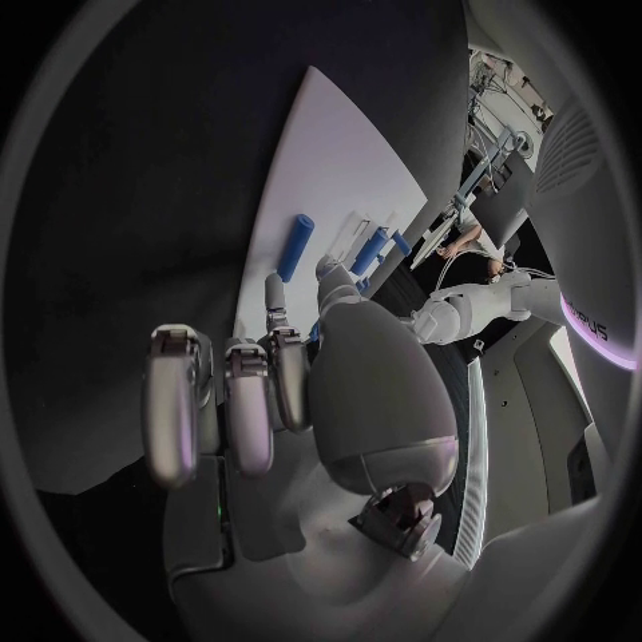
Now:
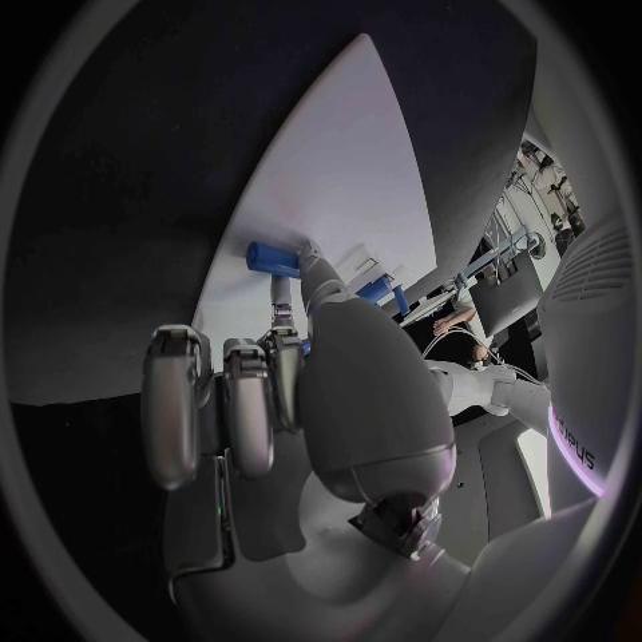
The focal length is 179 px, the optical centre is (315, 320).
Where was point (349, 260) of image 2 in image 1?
[346, 229]
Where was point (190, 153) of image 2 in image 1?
[212, 209]
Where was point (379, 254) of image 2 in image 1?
[369, 213]
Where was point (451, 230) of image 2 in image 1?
[430, 164]
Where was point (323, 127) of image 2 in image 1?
[301, 149]
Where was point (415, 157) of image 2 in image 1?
[376, 128]
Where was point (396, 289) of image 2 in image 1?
[394, 236]
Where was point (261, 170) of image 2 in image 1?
[266, 199]
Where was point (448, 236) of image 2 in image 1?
[429, 169]
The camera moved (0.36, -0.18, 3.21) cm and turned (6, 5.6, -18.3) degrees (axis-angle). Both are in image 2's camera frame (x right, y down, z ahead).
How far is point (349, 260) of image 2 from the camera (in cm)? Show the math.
Match in image 1: (346, 229)
Lens distortion: too large to triangulate
Depth by eye ~ 16.9 cm
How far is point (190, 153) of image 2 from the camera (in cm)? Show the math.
Match in image 1: (212, 209)
Lens distortion: too large to triangulate
Depth by eye ~ 5.1 cm
